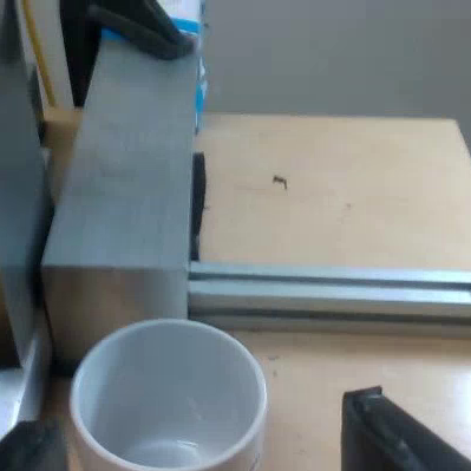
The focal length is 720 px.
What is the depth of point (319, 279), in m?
0.444
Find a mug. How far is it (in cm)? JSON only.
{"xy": [172, 401], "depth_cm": 35.0}
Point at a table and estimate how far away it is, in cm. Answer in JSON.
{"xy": [355, 201], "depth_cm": 55.0}
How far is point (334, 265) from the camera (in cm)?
49.6
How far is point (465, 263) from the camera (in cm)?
49.8
